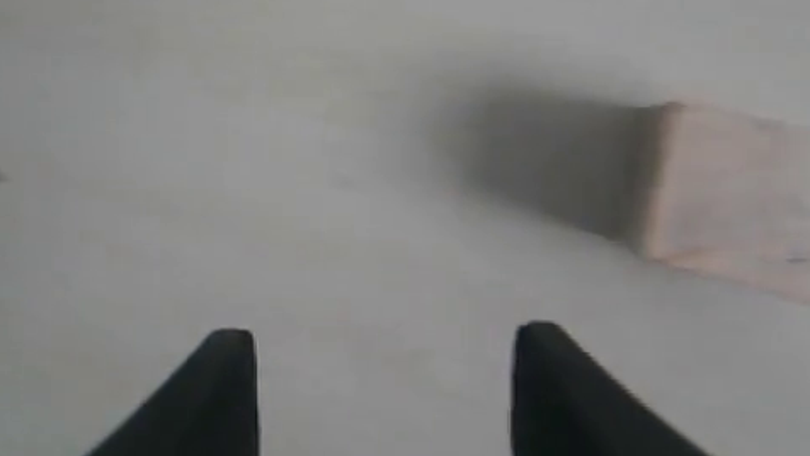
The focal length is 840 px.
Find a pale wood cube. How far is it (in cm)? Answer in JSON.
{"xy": [749, 196], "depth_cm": 19.1}
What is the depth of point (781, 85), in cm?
22.7
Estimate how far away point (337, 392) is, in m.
0.250
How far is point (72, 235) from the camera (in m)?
0.263
